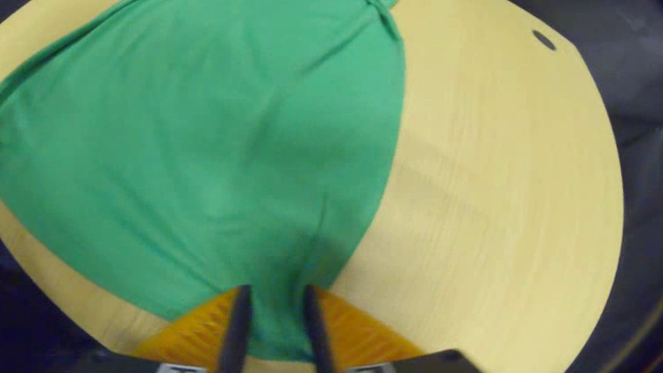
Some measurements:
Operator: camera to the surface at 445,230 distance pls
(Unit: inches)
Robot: 6.9 in
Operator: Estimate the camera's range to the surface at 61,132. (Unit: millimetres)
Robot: 138 mm
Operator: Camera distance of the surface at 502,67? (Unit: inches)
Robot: 10.3 in
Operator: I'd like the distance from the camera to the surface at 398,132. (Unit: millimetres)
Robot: 195 mm
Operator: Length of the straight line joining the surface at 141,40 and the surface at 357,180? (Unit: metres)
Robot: 0.231 m
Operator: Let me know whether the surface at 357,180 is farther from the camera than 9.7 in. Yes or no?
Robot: No
